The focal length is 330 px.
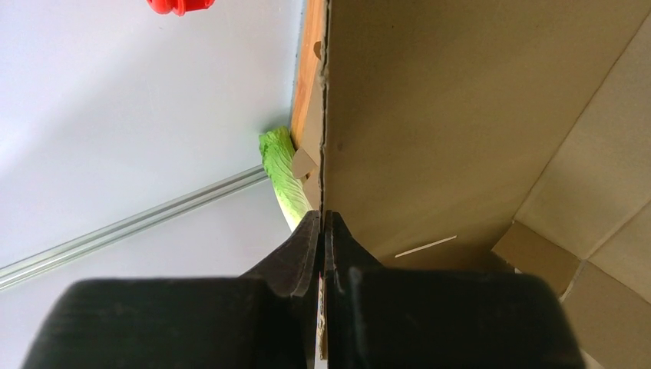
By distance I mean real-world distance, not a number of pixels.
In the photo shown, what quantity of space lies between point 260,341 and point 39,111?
22.19 inches

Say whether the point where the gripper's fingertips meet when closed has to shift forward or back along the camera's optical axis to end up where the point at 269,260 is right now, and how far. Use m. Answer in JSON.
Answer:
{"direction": "back", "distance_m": 0.058}

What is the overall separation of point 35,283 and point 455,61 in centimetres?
87.7

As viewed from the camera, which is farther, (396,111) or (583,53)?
(583,53)

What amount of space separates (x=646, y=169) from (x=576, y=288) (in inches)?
4.19

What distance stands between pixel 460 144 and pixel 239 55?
456 mm

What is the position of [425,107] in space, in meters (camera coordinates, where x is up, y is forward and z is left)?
(0.034, 0.151, -0.047)

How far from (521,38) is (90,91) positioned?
0.52 m

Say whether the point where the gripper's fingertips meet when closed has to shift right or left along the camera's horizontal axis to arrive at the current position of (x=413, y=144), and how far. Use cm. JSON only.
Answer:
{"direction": "right", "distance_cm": 5.1}

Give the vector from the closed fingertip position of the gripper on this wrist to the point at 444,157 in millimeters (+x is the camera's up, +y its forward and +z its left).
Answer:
(31, 30, -72)

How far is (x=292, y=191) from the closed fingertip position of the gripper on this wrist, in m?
0.57

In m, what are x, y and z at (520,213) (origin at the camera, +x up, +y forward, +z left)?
(-0.027, 0.282, -0.171)

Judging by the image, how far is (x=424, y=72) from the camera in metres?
0.14

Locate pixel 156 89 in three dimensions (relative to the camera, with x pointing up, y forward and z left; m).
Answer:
(0.144, 0.508, 0.258)

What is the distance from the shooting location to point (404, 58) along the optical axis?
0.13 meters

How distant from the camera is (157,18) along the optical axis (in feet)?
1.39

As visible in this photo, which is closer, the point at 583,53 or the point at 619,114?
the point at 583,53

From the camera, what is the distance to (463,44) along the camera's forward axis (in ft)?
0.46

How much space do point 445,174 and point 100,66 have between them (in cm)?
46.7

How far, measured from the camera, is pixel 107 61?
43.6cm

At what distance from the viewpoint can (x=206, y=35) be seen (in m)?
0.48

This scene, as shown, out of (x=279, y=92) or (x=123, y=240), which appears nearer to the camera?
(x=279, y=92)

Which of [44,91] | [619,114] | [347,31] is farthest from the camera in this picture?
[44,91]

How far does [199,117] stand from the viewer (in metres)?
0.60

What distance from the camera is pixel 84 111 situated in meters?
0.48

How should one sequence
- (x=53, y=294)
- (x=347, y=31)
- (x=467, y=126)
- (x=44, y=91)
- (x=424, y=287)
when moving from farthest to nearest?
1. (x=53, y=294)
2. (x=44, y=91)
3. (x=467, y=126)
4. (x=347, y=31)
5. (x=424, y=287)

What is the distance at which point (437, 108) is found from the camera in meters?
0.15
